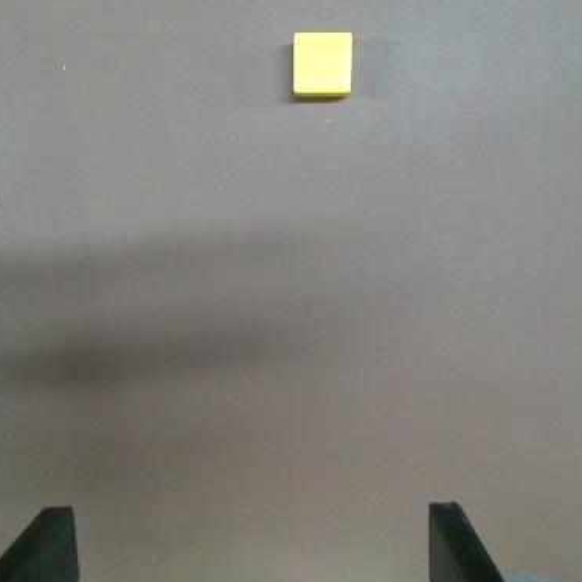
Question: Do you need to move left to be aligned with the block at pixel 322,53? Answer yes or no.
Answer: No.

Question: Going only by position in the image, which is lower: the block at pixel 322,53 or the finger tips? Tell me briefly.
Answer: In the image, the finger tips appear lower than the block at pixel 322,53.

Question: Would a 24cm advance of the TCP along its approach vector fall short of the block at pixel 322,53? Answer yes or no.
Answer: Yes.

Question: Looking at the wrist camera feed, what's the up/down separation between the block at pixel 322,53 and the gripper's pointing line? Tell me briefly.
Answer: Looks like 22.7cm up.

